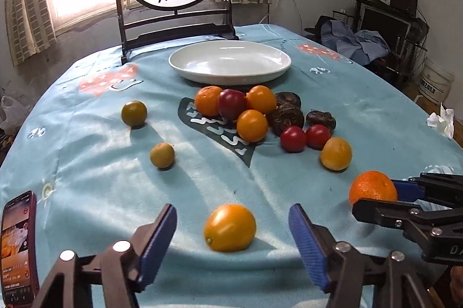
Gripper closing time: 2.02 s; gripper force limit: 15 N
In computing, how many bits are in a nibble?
Four bits
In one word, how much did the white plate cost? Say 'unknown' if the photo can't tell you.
Unknown
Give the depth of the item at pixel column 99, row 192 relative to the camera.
around 7.4 inches
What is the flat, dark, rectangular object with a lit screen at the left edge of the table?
A smartphone
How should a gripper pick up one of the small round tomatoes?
Gently, with a light grip
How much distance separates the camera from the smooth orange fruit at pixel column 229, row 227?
around 5.4 inches
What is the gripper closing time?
2.02 s
